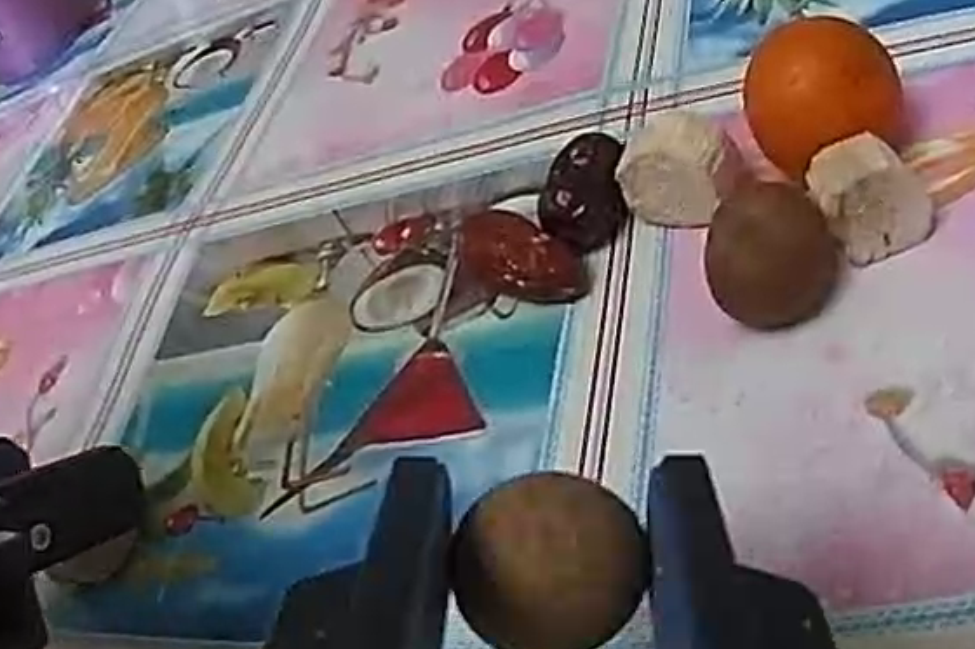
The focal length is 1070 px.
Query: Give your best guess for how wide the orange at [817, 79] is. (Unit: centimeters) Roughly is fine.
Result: Roughly 3 centimeters.
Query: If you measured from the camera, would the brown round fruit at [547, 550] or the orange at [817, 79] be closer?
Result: The brown round fruit.
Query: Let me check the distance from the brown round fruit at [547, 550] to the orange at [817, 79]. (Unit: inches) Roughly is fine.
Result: Roughly 5 inches.
